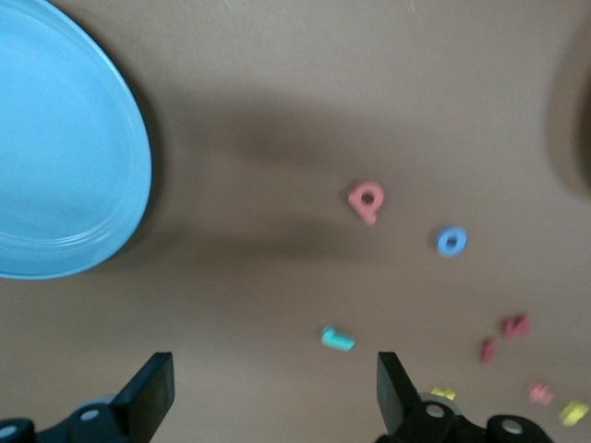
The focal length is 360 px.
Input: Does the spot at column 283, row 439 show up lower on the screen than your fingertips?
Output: Yes.
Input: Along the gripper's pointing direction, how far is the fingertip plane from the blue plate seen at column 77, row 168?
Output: 10.0 cm.
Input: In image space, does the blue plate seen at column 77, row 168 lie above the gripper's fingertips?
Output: Yes.
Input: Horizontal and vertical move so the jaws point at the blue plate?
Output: 14.9 cm to the left, 9.5 cm up.
